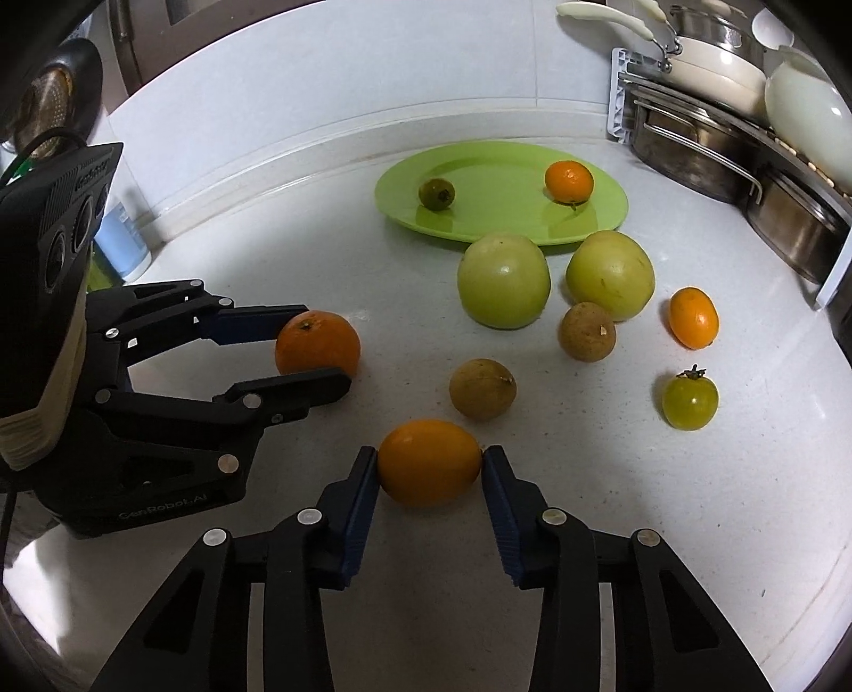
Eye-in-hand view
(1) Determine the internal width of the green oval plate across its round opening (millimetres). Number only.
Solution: 196
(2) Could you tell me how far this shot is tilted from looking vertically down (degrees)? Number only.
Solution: 39
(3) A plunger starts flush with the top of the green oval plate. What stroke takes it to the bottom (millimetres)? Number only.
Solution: 15
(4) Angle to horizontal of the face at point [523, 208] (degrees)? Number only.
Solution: 0
